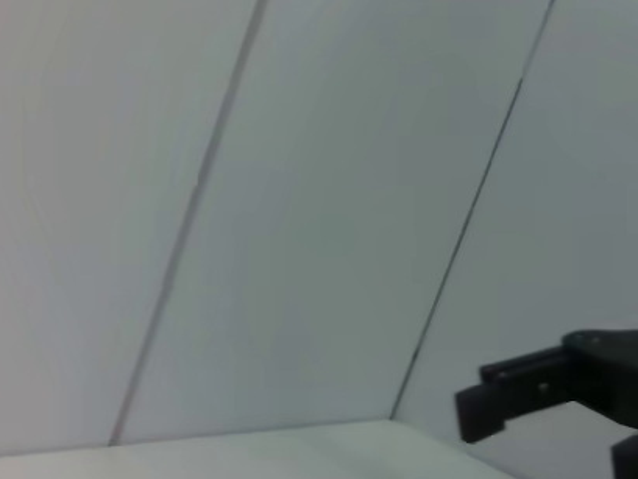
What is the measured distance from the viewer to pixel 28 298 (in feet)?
1.68

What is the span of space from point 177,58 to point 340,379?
0.38 m

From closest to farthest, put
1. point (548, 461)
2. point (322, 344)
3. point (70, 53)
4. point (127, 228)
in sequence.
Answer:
point (70, 53)
point (127, 228)
point (322, 344)
point (548, 461)

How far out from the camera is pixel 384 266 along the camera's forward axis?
820 mm

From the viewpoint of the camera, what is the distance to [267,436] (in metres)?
0.74

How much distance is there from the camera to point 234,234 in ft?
2.09

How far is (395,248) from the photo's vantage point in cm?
82.4

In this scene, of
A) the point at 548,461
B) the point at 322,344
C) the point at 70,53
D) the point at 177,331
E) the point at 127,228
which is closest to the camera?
the point at 70,53

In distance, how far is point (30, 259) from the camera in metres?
0.50

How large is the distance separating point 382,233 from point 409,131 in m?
0.09

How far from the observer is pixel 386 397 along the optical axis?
915 mm

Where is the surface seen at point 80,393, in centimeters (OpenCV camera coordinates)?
(-14.4, 9.4, 56.8)

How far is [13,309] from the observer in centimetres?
50.5

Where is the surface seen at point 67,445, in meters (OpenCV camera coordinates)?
(-0.153, 0.126, 0.574)

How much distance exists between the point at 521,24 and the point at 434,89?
0.456ft

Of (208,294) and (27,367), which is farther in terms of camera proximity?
(208,294)

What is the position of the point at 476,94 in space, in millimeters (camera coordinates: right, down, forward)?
(138, -127, 846)

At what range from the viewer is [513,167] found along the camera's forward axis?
90.2 centimetres

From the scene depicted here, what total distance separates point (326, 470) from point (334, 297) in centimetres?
14.0

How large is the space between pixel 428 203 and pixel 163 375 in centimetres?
31.9

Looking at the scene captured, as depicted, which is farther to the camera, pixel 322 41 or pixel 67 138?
pixel 322 41

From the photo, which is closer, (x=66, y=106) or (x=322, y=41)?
(x=66, y=106)

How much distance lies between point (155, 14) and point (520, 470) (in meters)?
0.57
